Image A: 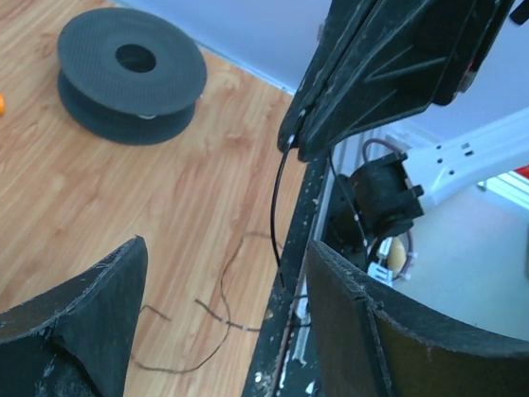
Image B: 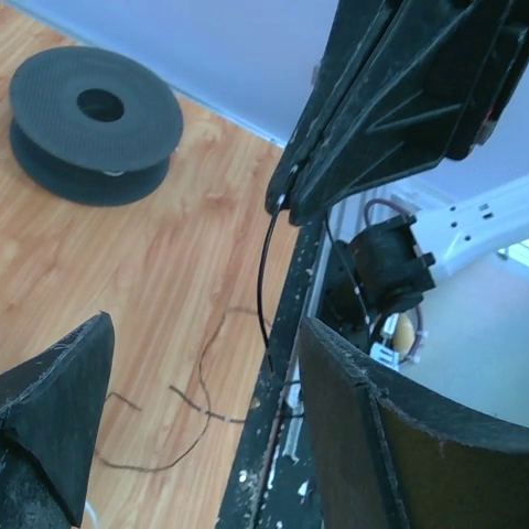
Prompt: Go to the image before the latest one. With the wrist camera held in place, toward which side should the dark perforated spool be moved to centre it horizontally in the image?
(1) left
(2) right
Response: 2

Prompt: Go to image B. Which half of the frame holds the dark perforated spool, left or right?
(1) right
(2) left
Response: 2

